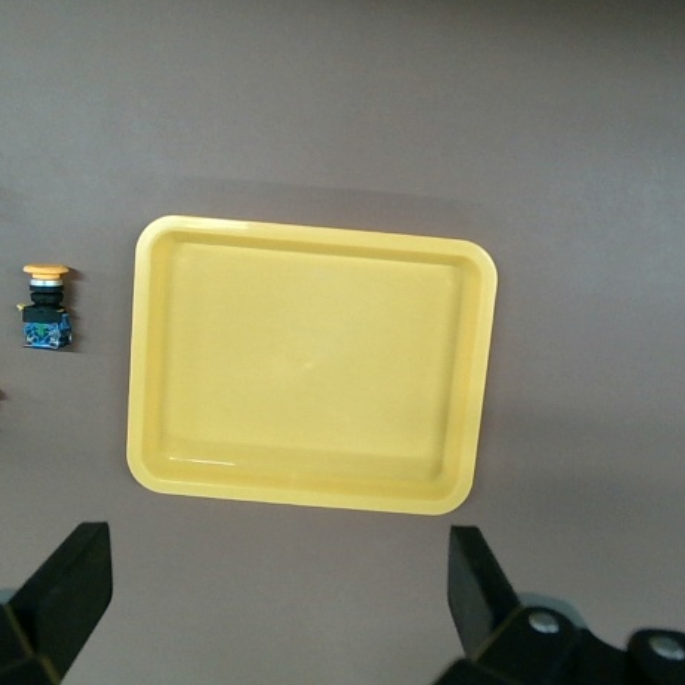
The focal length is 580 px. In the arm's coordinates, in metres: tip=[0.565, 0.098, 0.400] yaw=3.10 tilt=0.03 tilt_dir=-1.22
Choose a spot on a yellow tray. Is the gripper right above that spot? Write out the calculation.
Yellow tray: pixel (309, 361)
Where the gripper would land: (315, 356)
Error right in the picture ~ -0.005 m
Error up in the picture ~ -0.005 m
Picture right, in the arm's axes = (cos(yaw), sin(yaw)) = (cos(3.10), sin(3.10)) = (-0.999, 0.042)
Picture up, in the arm's axes = (-sin(yaw), cos(yaw)) = (-0.042, -0.999)
Move = error right * picture right + error up * picture up = -0.005 * (-0.999, 0.042) + (-0.005) * (-0.042, -0.999) = (0.005, 0.005) m
Target = tip + move = (0.565, 0.098) + (0.005, 0.005) = (0.570, 0.103) m
Length of the move = sqrt(0.005**2 + 0.005**2) = 0.007 m
Lined up (within 0.02 m)? 0.007 < 0.02, so yes
